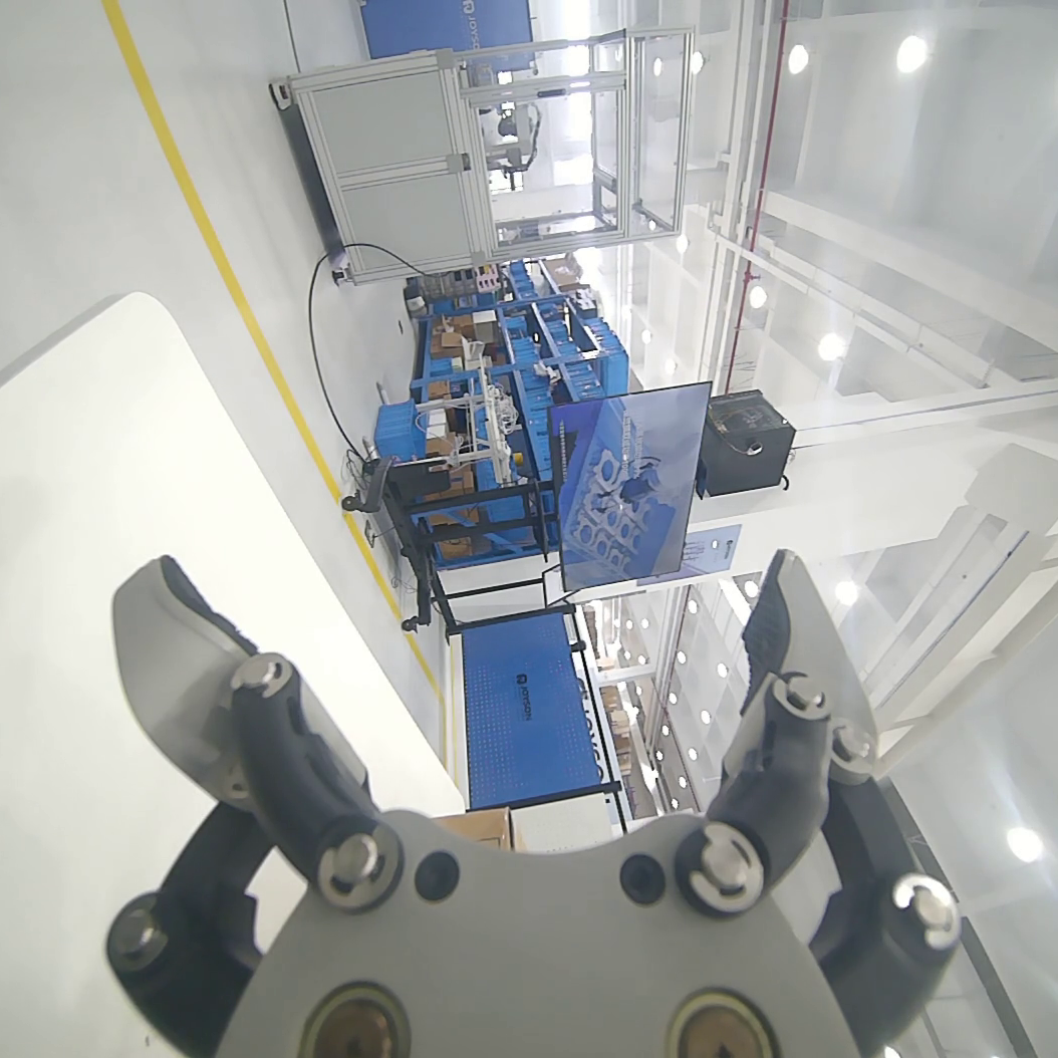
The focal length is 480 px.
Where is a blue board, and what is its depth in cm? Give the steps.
Position in the image: (524, 712)
Edges: (501, 623), (536, 797)
Span in the image = √((536 - 501)² + (797 - 623)²) = 177 px
Real span ≈ 144.9 cm
Depth = focal length · real span / span in the image = 480 · 144.9 / 177 = 392.9 cm
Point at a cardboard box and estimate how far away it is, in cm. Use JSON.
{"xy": [484, 826], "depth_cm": 38.1}
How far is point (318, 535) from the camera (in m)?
1.981
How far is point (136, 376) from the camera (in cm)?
25.3
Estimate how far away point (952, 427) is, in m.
3.755
